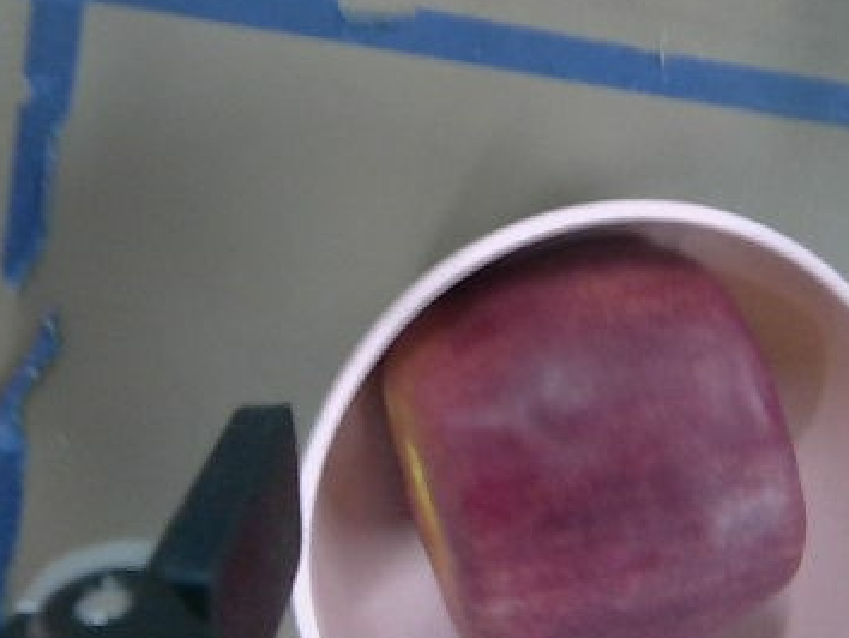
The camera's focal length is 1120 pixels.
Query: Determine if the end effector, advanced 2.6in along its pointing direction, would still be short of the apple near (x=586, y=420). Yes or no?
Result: no
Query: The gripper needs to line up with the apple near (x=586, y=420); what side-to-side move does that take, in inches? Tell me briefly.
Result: 0.2in left, more or less.
